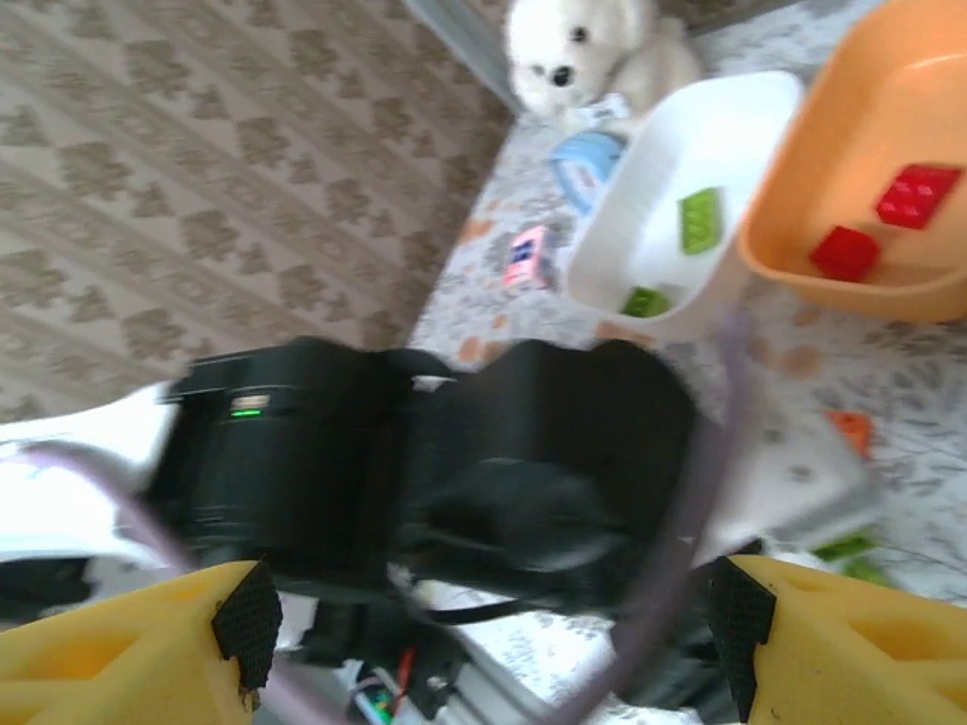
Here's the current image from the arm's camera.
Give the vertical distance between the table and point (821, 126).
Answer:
4.6 cm.
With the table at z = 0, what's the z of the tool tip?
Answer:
34.3 cm.
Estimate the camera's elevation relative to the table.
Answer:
41.4 cm.
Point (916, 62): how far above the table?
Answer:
1.7 cm.
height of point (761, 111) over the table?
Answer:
3.0 cm.
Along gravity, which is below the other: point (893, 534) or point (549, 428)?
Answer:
Point (893, 534).
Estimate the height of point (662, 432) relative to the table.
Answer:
27.8 cm.
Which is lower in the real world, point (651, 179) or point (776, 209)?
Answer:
Point (651, 179).
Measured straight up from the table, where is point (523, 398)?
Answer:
31.9 cm.
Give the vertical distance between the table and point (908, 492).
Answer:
0.0 cm.
